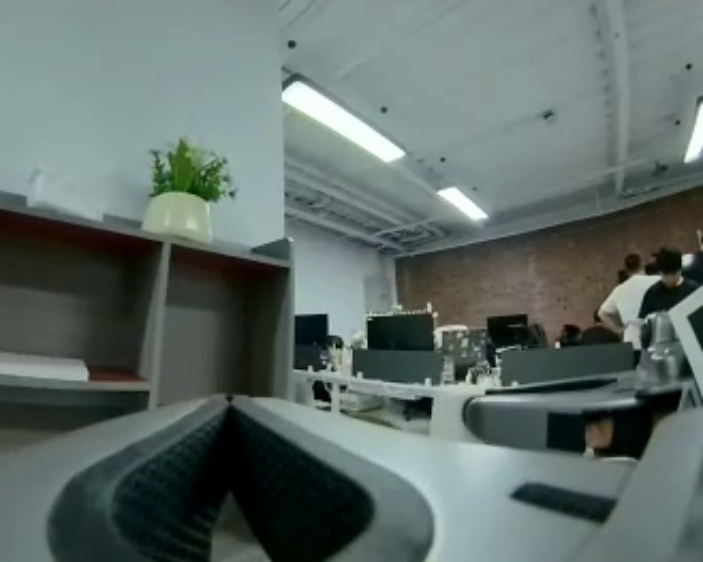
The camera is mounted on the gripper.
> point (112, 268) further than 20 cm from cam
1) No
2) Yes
2
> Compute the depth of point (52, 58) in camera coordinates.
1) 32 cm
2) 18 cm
1
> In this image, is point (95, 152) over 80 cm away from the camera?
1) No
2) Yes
1
